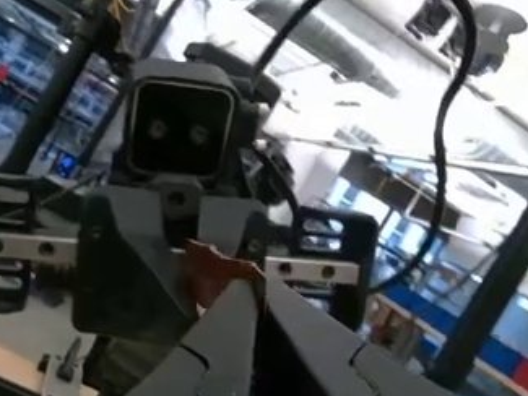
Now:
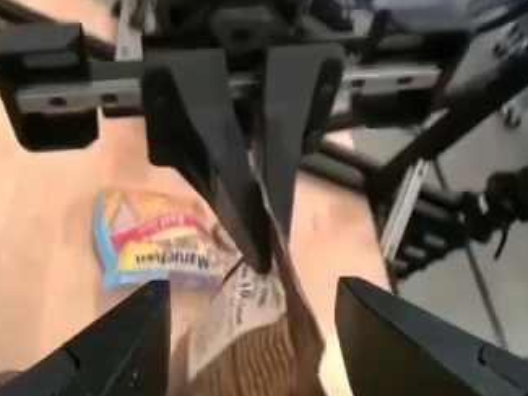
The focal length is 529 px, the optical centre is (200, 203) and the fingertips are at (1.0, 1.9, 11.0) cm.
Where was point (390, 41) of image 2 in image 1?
[310, 242]
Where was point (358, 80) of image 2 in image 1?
[285, 264]
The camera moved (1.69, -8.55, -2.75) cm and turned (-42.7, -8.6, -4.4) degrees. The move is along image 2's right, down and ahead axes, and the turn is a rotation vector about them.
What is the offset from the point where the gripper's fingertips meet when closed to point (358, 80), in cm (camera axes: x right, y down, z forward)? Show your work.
Same point in image 1: (285, 264)
Lens distortion: small
With the camera's turn undone = (285, 264) rotated by (42.7, 8.6, 4.4) degrees = (415, -177)
Parallax in y = -177 − 80 = -257 px
Pixels from centre = -177 − 203 = -380 px
Depth = (focal length × move down − pixels from centre × move ahead) ÷ parallax = (529 × (-8.55) − (-380) × (-2.75)) ÷ (-257) = (-4522.95 − 1045) ÷ (-257) = -5567.95 ÷ (-257) = 21.7 cm
Right of the camera = (x − centre x) × depth ÷ focal length = (358 − 200) × 21.7 ÷ 529 = 6.5 cm
Down from the camera = (y − centre y) × depth ÷ focal length = (80 − 203) × 21.7 ÷ 529 = -5.0 cm
From the fingertips = (right, down, depth) − fingertips = (6.5, -5.0, 21.7) − (1.0, 1.9, 11.0) = (5.5, -6.9, 10.7) cm
Would closing now pinch that exact spot? no
